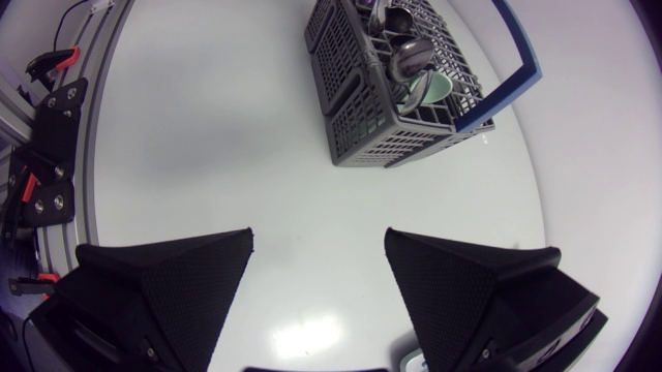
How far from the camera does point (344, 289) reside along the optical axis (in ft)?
0.743

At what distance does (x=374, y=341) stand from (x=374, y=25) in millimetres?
322

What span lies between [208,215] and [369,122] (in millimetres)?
168

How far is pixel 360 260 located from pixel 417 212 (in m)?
0.100

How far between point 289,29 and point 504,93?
289 mm

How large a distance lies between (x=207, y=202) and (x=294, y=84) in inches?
6.64

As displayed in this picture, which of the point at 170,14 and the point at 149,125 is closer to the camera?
the point at 149,125

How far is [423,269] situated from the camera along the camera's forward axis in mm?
69

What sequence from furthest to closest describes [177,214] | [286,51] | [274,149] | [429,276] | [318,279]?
1. [286,51]
2. [274,149]
3. [318,279]
4. [177,214]
5. [429,276]

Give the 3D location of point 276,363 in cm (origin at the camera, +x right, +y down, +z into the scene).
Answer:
(-4.6, 19.6, 18.2)

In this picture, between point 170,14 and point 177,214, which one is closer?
point 177,214

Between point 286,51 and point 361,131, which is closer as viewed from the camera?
point 361,131

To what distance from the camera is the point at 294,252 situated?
221 mm

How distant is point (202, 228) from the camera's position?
198mm

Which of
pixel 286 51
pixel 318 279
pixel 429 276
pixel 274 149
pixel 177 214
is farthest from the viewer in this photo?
pixel 286 51

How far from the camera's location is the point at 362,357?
21.0 cm

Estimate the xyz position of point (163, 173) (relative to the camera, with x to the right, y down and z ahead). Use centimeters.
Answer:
(-15.8, -0.1, 19.8)

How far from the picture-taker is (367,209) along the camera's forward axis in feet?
0.849

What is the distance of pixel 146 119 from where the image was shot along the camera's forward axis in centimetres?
20.2

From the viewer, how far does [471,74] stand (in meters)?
0.209

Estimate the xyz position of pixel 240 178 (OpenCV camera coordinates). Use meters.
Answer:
(-0.080, 0.004, 0.223)

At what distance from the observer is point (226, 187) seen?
216 millimetres

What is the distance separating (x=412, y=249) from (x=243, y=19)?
352mm
